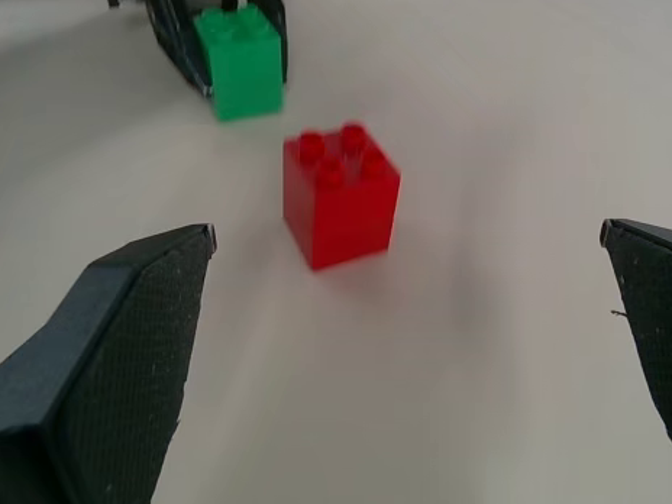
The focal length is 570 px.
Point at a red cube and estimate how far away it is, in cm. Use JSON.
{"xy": [341, 180], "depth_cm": 18.7}
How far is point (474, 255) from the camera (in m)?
0.219
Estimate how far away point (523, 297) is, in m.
0.206
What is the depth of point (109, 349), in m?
0.064
